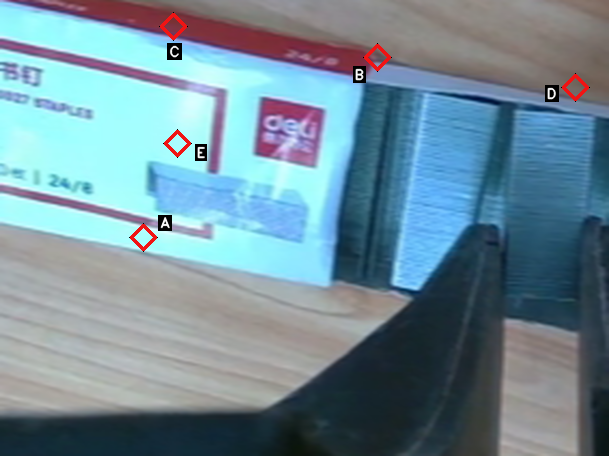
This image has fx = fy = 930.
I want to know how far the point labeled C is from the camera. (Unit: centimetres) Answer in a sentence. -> In this image, the depth of the point labeled C is roughly 15.0 cm.
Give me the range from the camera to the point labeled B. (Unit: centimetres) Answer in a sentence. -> From where the picture was taken, the point labeled B is about 15.1 cm away.
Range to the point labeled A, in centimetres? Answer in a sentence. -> The estimated depth of the point labeled A from the camera is 16.3 cm.
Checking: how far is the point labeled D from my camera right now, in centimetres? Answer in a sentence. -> From the lens, the point labeled D is about 14.4 cm away.
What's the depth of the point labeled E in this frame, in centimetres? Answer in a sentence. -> Along the camera's viewing axis, the point labeled E is 15.3 cm out.
